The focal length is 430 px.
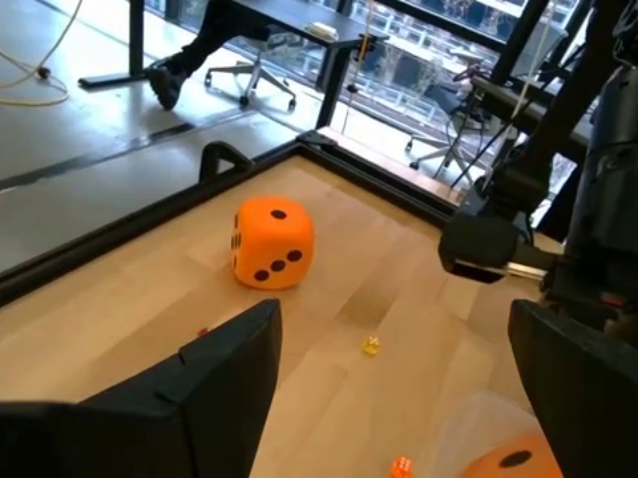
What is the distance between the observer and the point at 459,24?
9.384 ft

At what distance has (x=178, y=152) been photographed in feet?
8.48

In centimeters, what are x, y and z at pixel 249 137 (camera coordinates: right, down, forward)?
(-46.4, -68.5, 294.9)

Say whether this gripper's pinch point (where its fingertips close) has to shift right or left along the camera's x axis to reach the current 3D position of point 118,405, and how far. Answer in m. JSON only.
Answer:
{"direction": "left", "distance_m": 0.045}

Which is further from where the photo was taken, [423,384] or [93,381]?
[423,384]

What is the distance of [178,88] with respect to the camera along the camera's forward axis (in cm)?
300.5

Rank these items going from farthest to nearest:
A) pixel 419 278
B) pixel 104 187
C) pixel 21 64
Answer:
pixel 21 64 > pixel 104 187 > pixel 419 278

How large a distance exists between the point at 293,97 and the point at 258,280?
10.841 ft

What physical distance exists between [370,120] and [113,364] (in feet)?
10.63

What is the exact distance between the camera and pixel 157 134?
2669 mm

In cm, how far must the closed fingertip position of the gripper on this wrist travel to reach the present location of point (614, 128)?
21.1

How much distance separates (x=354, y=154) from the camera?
84.9 cm

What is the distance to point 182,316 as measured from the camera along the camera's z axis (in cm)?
44.4

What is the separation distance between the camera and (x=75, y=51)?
10.717ft

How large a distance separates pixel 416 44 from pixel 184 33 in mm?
1992

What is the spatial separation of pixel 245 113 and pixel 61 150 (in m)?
1.30

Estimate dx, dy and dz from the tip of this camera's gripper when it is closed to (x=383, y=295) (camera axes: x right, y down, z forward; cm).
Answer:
(6.5, 5.3, 44.3)

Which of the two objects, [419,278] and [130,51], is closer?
[419,278]

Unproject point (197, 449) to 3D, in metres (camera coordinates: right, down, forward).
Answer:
(-0.018, 0.031, 0.064)

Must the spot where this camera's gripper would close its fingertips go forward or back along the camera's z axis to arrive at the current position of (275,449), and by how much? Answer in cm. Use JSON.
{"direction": "forward", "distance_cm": 25.1}

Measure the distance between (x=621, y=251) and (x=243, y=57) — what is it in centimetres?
389.8

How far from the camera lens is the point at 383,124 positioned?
341.7 centimetres

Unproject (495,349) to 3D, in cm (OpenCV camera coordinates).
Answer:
(22.1, 13.9, 52.1)

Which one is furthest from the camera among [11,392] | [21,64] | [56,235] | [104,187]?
[21,64]

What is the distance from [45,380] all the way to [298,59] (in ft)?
11.90

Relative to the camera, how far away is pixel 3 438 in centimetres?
3.8

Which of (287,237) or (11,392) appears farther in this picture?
(287,237)
